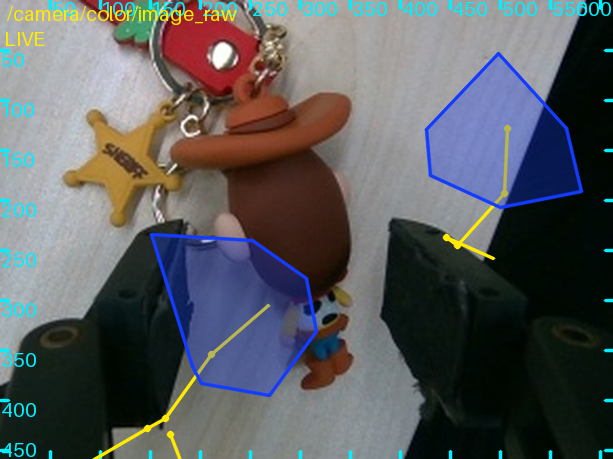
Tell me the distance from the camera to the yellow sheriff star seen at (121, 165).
4.2 in
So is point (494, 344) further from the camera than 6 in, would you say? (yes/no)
No
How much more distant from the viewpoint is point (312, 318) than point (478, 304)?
1.4 in
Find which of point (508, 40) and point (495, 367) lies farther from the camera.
Point (508, 40)
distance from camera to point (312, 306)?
4.3 in
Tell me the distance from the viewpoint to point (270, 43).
4.3 in
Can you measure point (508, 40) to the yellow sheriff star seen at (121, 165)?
4.3 in
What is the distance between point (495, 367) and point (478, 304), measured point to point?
0.5 in
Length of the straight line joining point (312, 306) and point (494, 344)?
1.7 in
